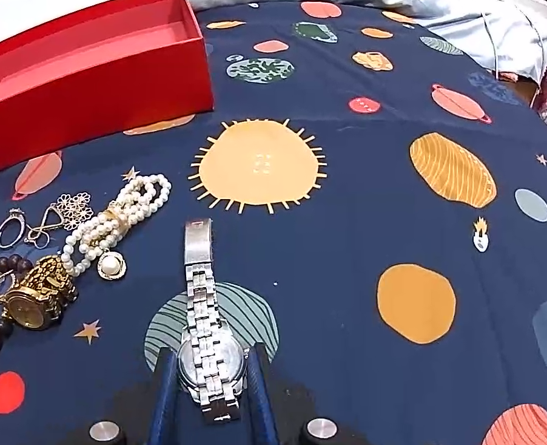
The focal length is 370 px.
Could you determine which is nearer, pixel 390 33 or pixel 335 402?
pixel 335 402

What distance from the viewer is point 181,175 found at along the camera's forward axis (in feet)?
0.630

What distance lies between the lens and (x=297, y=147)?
0.669 feet

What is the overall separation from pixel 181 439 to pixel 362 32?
1.253 ft

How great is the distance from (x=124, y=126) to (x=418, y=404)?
219 millimetres

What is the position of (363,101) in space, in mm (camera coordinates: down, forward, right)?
(-81, 239, 62)

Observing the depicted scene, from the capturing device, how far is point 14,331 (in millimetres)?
130

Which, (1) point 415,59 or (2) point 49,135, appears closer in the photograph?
(2) point 49,135

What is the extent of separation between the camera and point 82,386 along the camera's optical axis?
0.381ft

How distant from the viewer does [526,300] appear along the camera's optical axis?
0.450 feet

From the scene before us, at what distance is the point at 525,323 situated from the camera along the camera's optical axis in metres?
0.130

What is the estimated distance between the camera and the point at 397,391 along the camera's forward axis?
0.378 ft

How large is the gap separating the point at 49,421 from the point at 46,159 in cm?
17.0

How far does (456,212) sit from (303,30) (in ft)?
0.855

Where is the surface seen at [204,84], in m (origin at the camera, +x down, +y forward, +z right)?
(-0.085, 0.217, -0.039)

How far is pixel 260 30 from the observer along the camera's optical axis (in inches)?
13.51

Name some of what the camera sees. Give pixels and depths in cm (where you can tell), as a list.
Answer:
- pearl bracelet [121, 217]
- silver watch [207, 322]: 12.4 cm
- blue planet-print cloth [423, 236]: 16.1 cm
- gold watch [35, 300]: 12.4 cm

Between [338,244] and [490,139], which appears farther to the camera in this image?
[490,139]
